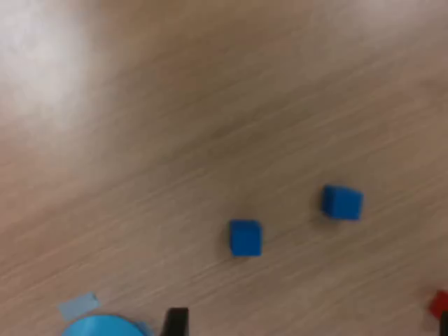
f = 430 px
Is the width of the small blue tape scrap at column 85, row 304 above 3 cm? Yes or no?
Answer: no
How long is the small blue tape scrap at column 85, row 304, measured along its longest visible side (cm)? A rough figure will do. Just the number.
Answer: 3
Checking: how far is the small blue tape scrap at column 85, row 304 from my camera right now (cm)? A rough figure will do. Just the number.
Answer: 38
